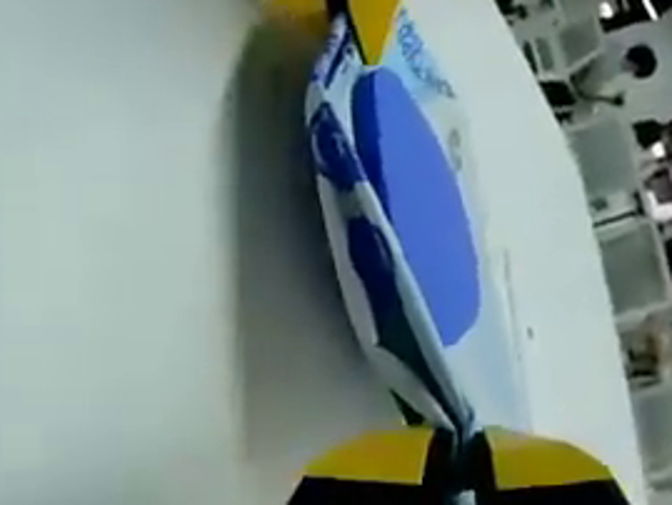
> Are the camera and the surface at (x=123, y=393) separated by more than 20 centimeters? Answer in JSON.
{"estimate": false}
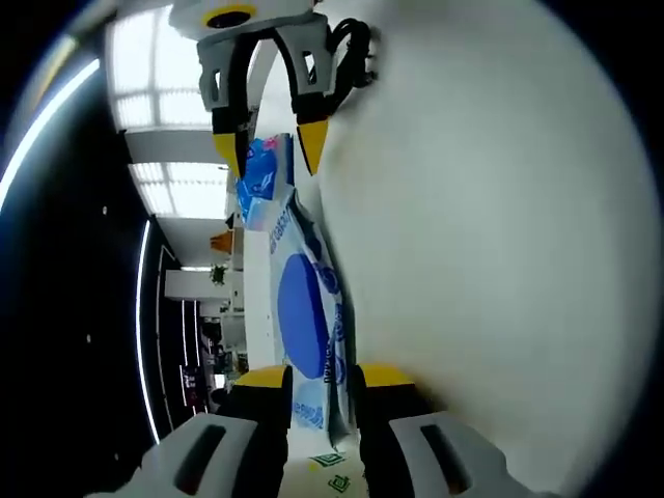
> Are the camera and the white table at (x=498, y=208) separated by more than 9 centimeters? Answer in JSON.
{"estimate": false}
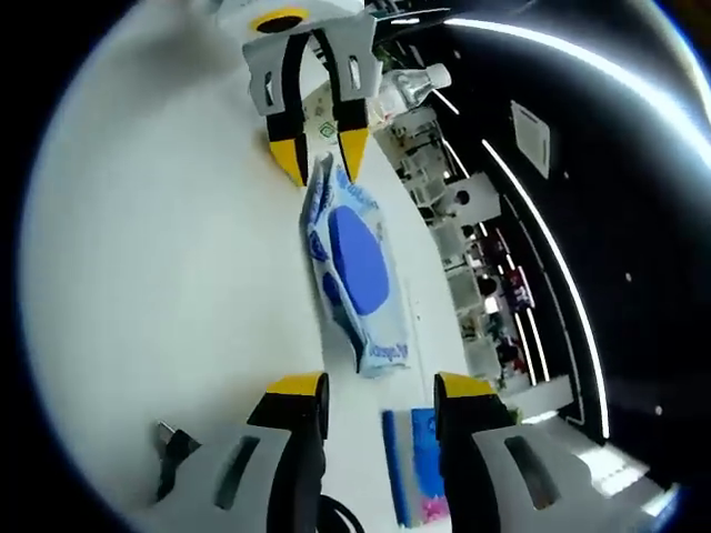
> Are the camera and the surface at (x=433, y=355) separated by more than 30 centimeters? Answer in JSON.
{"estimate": true}
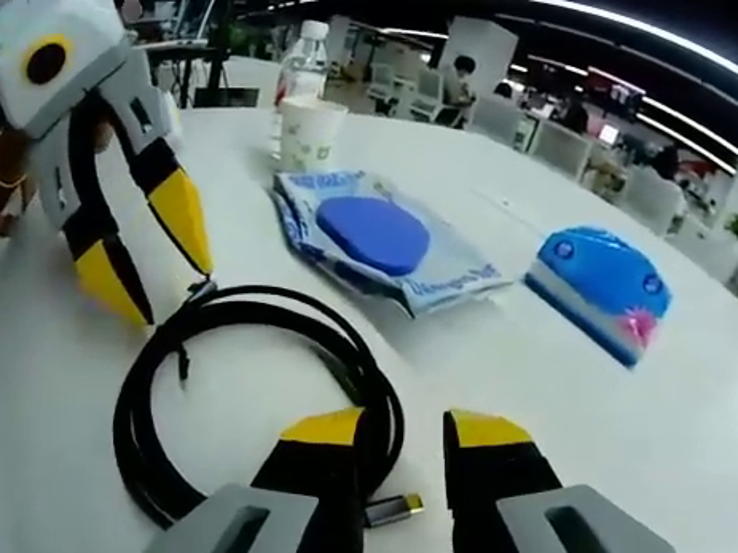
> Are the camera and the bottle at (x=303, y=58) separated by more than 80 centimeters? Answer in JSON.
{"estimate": false}
